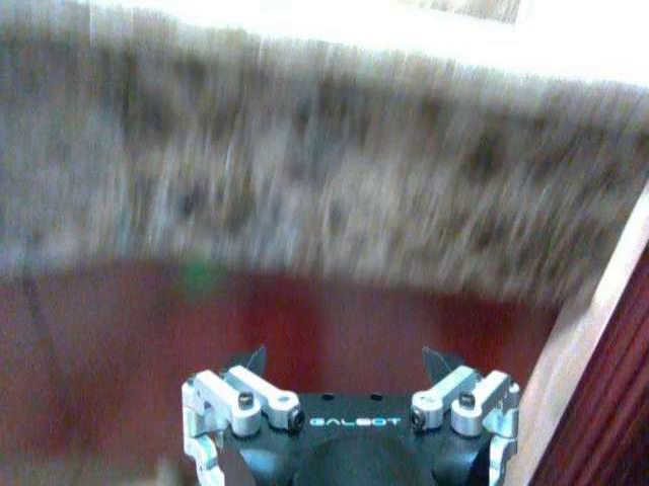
At what distance from the camera does the surface at (x=73, y=155) appear? Reply in plain English.
Answer: In camera coordinates, the surface at (x=73, y=155) has a depth of 32.0 cm.
At what distance from the camera does the surface at (x=388, y=69) appear? Reply in plain English.
Answer: In camera coordinates, the surface at (x=388, y=69) has a depth of 26.5 cm.
At what distance from the camera does the surface at (x=79, y=196) appear? Reply in plain English.
Answer: In camera coordinates, the surface at (x=79, y=196) has a depth of 34.0 cm.
At what distance from the camera does the surface at (x=90, y=195) appear? Reply in plain English.
Answer: In camera coordinates, the surface at (x=90, y=195) has a depth of 34.1 cm.
At what distance from the camera does the surface at (x=352, y=52) appear? Reply in plain English.
Answer: In camera coordinates, the surface at (x=352, y=52) has a depth of 26.2 cm.
At what distance from the camera does the surface at (x=179, y=239) appear? Reply in plain English.
Answer: In camera coordinates, the surface at (x=179, y=239) has a depth of 37.2 cm.
